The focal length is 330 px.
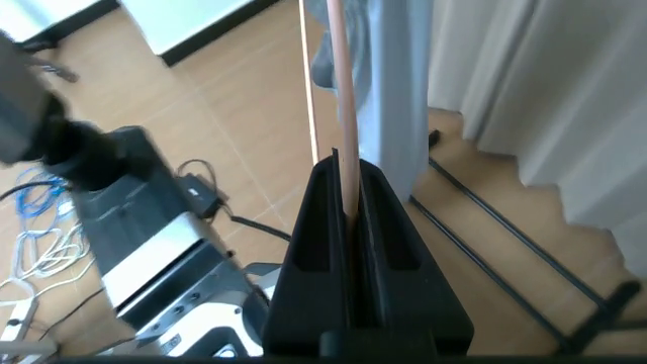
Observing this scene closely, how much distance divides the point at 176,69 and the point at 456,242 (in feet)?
5.15

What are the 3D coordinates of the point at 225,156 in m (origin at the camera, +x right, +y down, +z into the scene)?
(-0.402, -0.109, 1.425)

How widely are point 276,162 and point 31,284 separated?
1.10 m

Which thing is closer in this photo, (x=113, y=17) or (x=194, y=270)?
(x=194, y=270)

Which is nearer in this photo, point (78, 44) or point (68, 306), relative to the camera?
point (68, 306)

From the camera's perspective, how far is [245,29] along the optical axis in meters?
1.72

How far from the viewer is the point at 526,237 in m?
1.02

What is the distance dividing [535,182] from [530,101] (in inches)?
11.69

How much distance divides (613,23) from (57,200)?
1985 mm

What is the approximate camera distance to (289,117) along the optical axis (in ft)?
4.68

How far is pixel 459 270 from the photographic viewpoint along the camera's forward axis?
1028mm

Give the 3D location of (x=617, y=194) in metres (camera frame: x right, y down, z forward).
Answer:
(0.818, 0.036, 0.891)

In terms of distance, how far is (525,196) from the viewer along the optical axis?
1.07 metres

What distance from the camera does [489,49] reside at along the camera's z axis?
91.4cm

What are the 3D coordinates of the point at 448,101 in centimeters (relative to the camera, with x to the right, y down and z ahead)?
(45.4, -28.1, 115.2)

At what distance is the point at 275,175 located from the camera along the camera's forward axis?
1.33 meters

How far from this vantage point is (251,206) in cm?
129.4

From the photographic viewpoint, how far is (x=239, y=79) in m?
1.59

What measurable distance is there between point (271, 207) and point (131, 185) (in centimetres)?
80.1

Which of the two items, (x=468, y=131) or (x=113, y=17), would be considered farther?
(x=113, y=17)

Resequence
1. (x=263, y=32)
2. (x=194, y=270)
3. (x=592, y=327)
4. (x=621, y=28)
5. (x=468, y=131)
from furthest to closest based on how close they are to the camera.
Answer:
(x=263, y=32) → (x=468, y=131) → (x=592, y=327) → (x=621, y=28) → (x=194, y=270)

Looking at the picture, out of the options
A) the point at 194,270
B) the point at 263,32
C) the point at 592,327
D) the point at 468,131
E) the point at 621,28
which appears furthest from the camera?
the point at 263,32

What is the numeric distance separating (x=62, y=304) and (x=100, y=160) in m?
1.17
